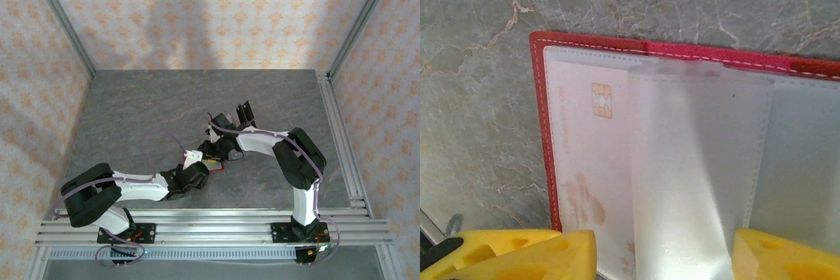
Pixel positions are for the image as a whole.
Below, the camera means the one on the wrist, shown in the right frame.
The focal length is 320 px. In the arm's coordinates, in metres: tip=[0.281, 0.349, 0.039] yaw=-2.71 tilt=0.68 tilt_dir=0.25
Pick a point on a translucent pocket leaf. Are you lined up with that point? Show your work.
Translucent pocket leaf: at (692, 191)
Going straight down, the gripper lands at: (668, 239)
Gap right in the image ≈ 0.006 m
Gap up in the image ≈ 0.017 m
Image right, in the arm's axes = (cos(yaw), sin(yaw)) = (cos(-2.71), sin(-2.71)) = (-0.908, -0.418)
Image up, in the arm's axes = (-sin(yaw), cos(yaw)) = (0.418, -0.908)
Move = gap right * image right + gap up * image up = 0.006 * (-0.908, -0.418) + 0.017 * (0.418, -0.908) = (0.002, -0.018) m
New position = tip + move = (0.281, 0.349) + (0.002, -0.018) = (0.283, 0.331) m
Length of the move = sqrt(0.002^2 + (-0.018)^2) = 0.018 m
Lined up (within 0.02 m)? 0.018 < 0.02, so yes
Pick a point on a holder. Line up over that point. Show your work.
Holder: at (544, 134)
Going straight down, the gripper lands at: (668, 239)
Gap right in the image ≈ -0.079 m
Gap up in the image ≈ 0.011 m
Image right, in the arm's axes = (cos(yaw), sin(yaw)) = (cos(-2.71), sin(-2.71)) = (-0.908, -0.418)
Image up, in the arm's axes = (-sin(yaw), cos(yaw)) = (0.418, -0.908)
Move = gap right * image right + gap up * image up = -0.079 * (-0.908, -0.418) + 0.011 * (0.418, -0.908) = (0.076, 0.023) m
New position = tip + move = (0.281, 0.349) + (0.076, 0.023) = (0.357, 0.372) m
Length of the move = sqrt(0.076^2 + 0.023^2) = 0.079 m
Lined up to begin with (within 0.02 m)? 0.079 >= 0.02, so no
